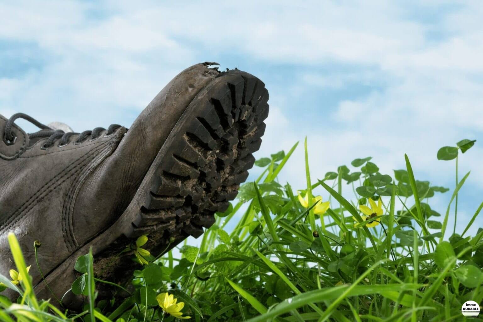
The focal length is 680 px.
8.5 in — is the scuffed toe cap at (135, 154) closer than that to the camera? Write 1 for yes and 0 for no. 0
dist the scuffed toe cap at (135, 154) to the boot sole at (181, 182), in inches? about 1.6 in
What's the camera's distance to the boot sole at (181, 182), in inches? about 17.5 in
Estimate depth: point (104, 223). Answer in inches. about 18.4 in
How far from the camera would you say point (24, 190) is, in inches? about 19.5 in
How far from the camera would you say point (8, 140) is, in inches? about 21.0 in
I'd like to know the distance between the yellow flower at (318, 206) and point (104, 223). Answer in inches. about 5.8 in
